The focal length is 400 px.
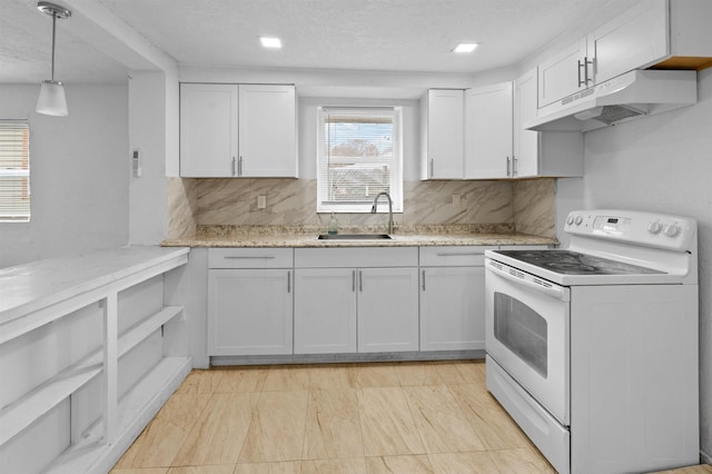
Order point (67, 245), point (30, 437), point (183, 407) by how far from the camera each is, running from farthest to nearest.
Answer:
point (67, 245)
point (183, 407)
point (30, 437)

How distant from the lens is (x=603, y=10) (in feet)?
7.28

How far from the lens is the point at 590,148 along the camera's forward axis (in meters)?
2.62

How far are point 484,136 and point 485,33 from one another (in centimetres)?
82

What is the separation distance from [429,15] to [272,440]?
246 cm

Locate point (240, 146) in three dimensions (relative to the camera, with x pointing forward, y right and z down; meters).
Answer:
(3.14, -0.90, -0.71)

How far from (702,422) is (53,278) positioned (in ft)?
9.48

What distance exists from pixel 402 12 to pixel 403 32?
0.25m

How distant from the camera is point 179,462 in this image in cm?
186

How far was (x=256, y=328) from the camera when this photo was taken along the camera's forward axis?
9.48 feet

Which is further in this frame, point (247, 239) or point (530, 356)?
point (247, 239)

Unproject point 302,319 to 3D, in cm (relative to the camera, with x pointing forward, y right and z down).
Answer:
(290, -39, 60)

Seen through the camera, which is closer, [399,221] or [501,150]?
[501,150]

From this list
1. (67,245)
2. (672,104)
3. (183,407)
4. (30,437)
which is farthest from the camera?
(67,245)

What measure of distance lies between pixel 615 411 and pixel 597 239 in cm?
99

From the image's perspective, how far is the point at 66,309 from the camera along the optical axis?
1537 mm

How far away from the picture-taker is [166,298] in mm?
2867

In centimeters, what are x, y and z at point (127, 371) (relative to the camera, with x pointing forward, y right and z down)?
(233, -133, 78)

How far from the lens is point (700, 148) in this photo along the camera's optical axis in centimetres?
181

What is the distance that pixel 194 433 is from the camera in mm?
2094

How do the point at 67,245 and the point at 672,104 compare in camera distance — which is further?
the point at 67,245

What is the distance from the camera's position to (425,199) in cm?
367

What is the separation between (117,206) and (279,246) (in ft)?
5.92
